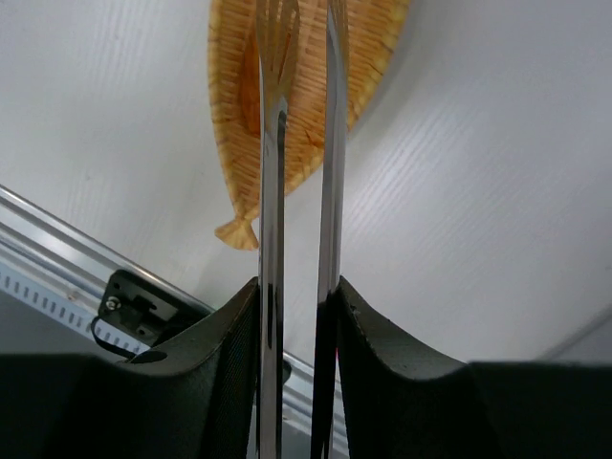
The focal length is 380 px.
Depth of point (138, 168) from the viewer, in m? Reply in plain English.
The range from the camera to point (138, 168) is 0.305 metres.

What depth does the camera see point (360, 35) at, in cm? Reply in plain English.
In camera coordinates, point (360, 35) has a depth of 21.6 centimetres.

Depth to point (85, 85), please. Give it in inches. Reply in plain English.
Point (85, 85) has a depth from the camera of 11.1 inches.

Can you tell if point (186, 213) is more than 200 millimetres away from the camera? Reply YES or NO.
YES

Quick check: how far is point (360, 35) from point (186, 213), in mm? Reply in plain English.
Point (186, 213) lies at a distance from point (360, 35) of about 193 millimetres.

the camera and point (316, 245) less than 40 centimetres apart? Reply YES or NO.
YES

